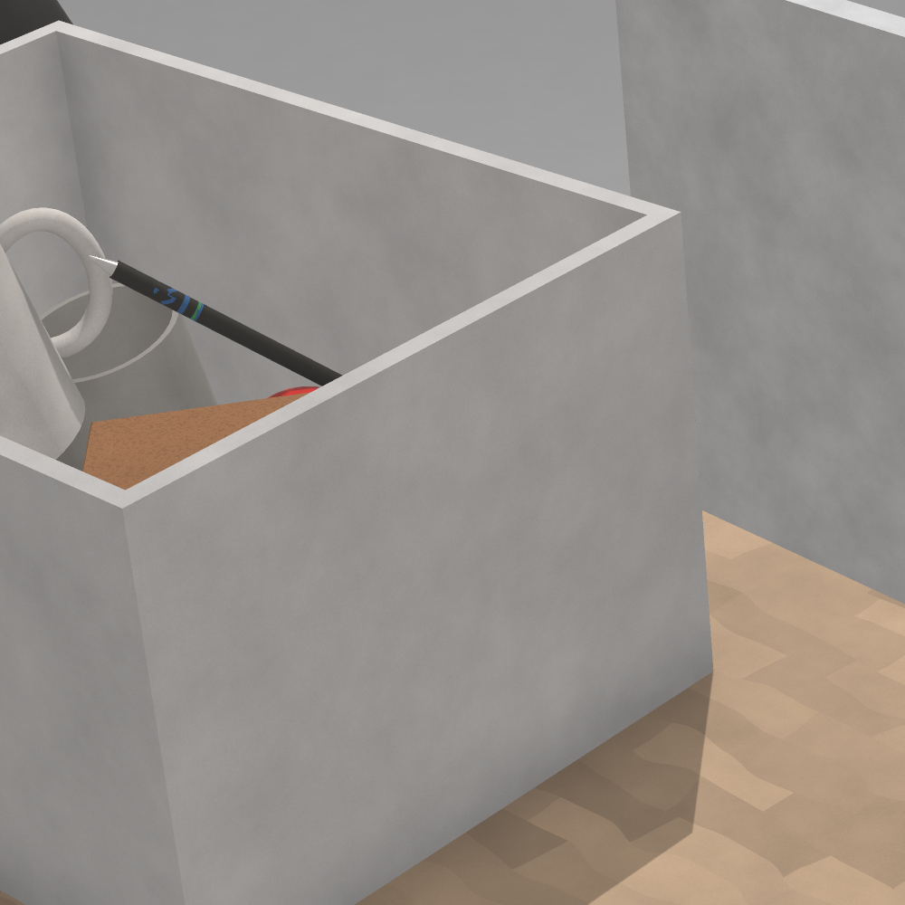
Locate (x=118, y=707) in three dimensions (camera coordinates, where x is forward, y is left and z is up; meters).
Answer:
(1.333, 0.125, -0.095)

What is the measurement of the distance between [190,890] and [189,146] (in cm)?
43.6

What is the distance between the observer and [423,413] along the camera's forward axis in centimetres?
137.5

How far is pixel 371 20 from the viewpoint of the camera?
4.729 metres

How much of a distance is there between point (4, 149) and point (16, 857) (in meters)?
0.405

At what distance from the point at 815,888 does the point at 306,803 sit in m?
0.204

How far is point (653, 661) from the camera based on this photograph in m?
1.523

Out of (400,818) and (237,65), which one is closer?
(400,818)

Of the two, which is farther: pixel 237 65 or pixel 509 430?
pixel 237 65

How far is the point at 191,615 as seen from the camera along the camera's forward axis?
4.314 feet

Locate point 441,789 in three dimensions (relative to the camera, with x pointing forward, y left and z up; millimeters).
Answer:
(1446, 5, -137)

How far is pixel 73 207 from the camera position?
174.1 centimetres

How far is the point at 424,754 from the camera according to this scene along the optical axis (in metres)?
1.432

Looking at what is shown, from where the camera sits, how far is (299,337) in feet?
5.447

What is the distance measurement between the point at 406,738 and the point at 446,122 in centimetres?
302.2

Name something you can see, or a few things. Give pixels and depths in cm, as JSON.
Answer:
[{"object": "pen", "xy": [216, 321], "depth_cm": 150.3}]

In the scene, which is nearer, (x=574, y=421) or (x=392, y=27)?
(x=574, y=421)

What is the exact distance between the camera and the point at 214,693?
4.381 ft
